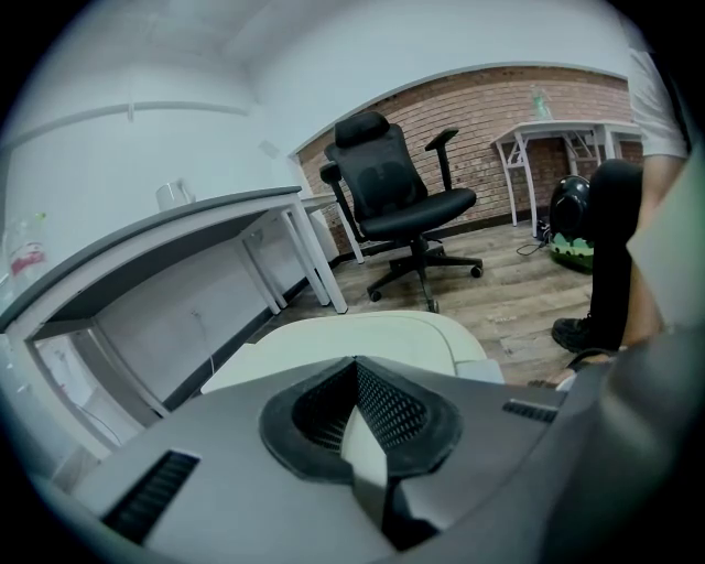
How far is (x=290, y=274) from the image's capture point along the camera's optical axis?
160.8 cm

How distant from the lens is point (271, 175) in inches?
59.27

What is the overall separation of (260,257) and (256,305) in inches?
15.97

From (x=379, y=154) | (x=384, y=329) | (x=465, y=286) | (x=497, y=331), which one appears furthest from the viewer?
(x=379, y=154)

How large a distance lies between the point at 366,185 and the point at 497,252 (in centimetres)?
93.3

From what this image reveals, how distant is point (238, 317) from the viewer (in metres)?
1.11

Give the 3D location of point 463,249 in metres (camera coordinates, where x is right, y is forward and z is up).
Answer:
(0.821, 1.108, 0.200)

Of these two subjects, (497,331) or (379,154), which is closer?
(497,331)

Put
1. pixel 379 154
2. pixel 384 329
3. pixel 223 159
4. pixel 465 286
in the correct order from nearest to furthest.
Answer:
pixel 384 329 → pixel 465 286 → pixel 379 154 → pixel 223 159

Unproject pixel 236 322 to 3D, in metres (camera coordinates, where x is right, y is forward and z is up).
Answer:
(-0.871, 1.084, -0.344)

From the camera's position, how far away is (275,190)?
2.095 ft

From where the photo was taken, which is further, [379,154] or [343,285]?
[343,285]

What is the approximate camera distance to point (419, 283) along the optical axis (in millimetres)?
962

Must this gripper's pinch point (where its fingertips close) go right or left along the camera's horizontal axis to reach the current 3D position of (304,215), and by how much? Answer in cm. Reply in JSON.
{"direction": "left", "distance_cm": 25.3}

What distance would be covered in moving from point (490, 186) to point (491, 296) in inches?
47.45

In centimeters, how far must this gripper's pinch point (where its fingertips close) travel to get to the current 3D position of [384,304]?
82.2

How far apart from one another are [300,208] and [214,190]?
3.013ft

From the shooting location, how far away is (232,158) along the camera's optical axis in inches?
44.95

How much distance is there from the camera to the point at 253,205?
56.7 centimetres

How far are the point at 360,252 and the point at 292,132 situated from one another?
1559 millimetres

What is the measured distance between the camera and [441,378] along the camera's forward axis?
0.07 metres

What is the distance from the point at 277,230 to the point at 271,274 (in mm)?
431

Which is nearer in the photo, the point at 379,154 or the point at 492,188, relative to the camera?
the point at 379,154

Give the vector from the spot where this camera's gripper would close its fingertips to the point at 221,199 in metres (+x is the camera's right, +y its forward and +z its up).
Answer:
(-0.434, 0.326, 0.303)

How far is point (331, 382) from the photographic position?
0.08 m

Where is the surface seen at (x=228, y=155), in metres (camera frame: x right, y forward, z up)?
(-1.117, 1.104, 1.087)

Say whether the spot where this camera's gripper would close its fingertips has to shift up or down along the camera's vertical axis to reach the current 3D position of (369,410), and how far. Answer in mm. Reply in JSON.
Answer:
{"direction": "down", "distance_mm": 29}
